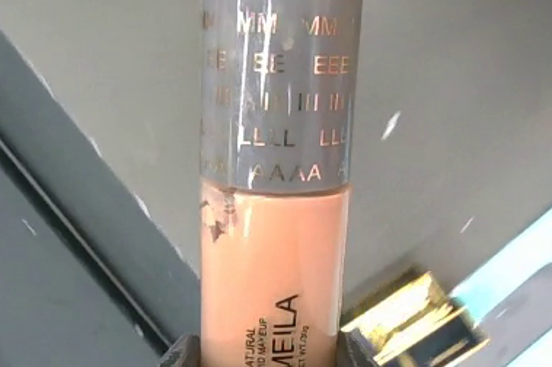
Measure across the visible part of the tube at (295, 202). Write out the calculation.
Actual size ≈ 3.1 cm
Edges: (200, 202), (348, 203)
Size in pixels = √((348 - 200)² + (203 - 202)²) = 148 px
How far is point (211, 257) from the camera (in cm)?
12.2
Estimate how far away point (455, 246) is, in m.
0.287
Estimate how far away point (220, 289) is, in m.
0.122
